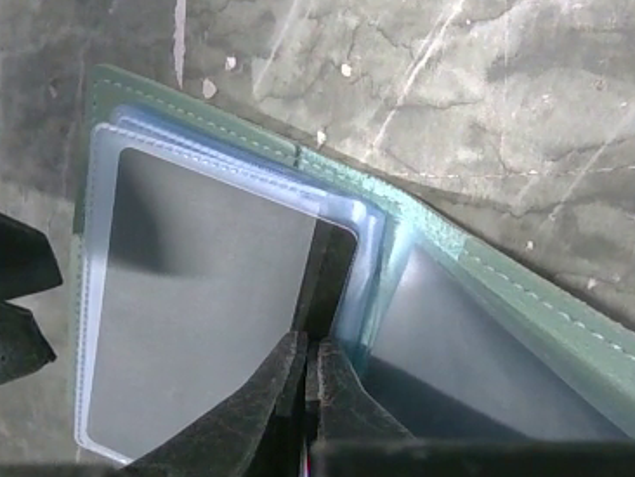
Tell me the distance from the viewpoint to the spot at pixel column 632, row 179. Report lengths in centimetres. Roughly 11.1 centimeters from the viewpoint.
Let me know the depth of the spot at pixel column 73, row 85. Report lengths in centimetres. Around 17.8 centimeters.
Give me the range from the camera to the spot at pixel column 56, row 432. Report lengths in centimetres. Depth: 22.9 centimeters.
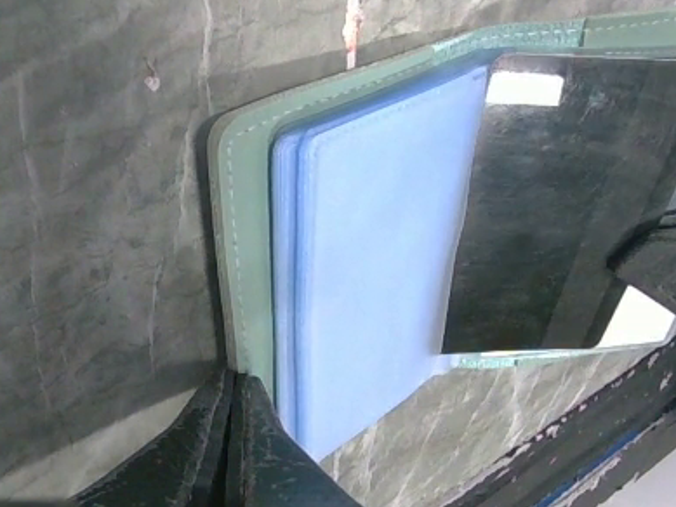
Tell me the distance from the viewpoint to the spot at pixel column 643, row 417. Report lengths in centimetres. Roughly 38.9 centimeters from the viewpoint.
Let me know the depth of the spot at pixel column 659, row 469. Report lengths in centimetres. Around 46.8 centimeters.
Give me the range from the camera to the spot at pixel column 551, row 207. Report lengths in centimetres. Depth: 17.9 centimeters.
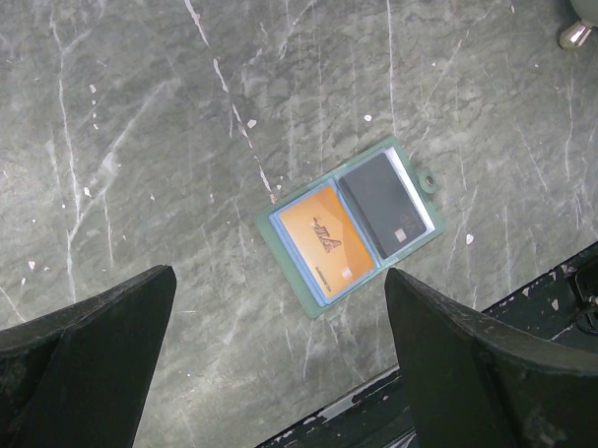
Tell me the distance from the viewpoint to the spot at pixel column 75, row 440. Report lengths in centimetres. Roughly 8.6 centimeters from the viewpoint.
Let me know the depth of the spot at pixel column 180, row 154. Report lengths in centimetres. Around 32.0 centimeters.
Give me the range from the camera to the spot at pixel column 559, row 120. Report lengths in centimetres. Depth: 43.6 centimeters.
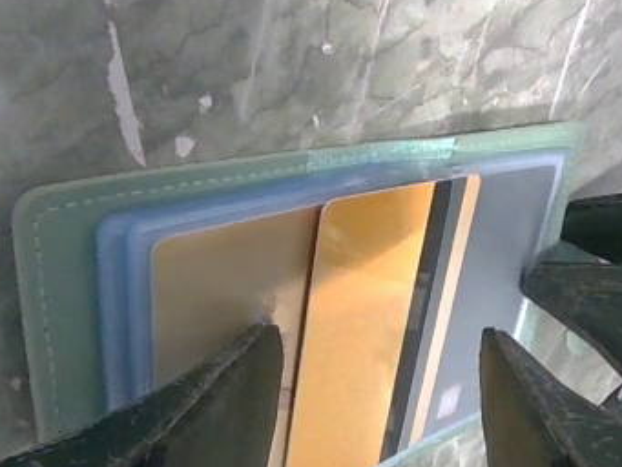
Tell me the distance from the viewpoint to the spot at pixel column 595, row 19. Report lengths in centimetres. Roughly 20.2 centimeters from the viewpoint.
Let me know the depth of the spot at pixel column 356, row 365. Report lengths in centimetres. Around 18.0 centimeters.
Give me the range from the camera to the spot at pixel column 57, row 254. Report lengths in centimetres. Depth: 12.6 centimeters.
